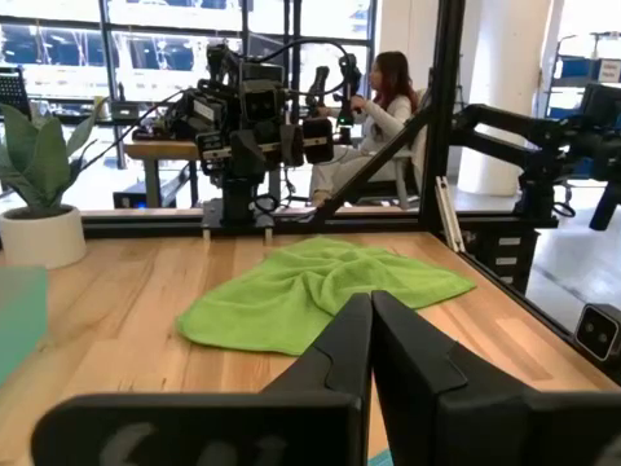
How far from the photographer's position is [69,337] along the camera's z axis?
17.37 inches

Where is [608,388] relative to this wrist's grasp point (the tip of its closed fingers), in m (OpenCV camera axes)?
(0.261, 0.124, 0.262)

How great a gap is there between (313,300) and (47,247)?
390 millimetres

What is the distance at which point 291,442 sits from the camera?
36 millimetres

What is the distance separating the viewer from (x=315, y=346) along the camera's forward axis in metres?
0.07

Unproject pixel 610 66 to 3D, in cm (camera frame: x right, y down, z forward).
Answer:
(275.4, -153.0, 370.8)

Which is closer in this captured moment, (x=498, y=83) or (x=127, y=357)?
(x=127, y=357)

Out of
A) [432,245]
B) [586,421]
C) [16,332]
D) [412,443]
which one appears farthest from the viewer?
[432,245]

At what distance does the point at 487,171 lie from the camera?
12.243ft

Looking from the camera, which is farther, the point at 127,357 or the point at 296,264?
the point at 296,264

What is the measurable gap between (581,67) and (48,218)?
14.750ft

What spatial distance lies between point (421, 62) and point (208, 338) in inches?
156.59

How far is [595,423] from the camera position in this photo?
34 mm

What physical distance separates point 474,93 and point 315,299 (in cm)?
380.3

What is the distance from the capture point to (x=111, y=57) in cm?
357.2

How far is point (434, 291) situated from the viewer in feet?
1.76

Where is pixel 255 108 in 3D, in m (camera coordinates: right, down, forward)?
(-0.074, -0.171, 0.577)

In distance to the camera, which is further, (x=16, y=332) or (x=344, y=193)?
(x=344, y=193)

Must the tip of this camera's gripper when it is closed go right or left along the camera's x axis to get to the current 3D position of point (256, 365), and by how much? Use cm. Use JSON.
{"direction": "left", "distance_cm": 6.6}

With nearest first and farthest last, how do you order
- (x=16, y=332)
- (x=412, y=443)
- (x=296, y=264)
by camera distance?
(x=412, y=443) → (x=16, y=332) → (x=296, y=264)

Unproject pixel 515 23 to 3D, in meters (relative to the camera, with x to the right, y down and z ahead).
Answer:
(1.697, -1.729, 3.380)

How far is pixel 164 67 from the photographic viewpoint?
11.850ft

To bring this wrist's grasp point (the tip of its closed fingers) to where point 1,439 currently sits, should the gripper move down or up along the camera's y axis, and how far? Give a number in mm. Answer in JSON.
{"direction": "down", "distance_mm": 131}

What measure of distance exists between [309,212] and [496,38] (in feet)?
11.46

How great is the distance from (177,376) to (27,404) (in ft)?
0.38

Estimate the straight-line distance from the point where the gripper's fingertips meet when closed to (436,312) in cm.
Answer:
42.0

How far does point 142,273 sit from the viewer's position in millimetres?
594
